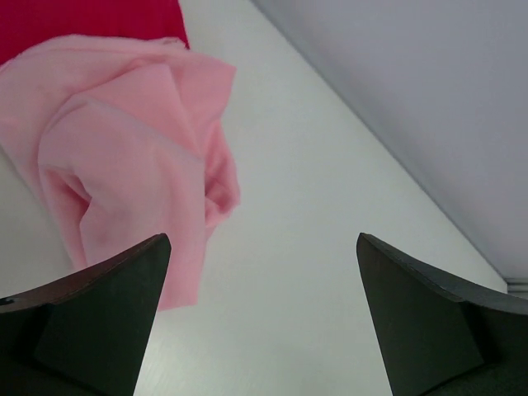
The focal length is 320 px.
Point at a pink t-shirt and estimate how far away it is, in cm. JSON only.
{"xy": [140, 165], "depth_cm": 24.2}
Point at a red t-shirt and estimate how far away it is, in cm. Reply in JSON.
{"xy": [91, 18], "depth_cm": 26.6}
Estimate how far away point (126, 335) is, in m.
0.10
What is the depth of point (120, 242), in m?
0.23
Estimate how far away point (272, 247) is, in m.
0.39
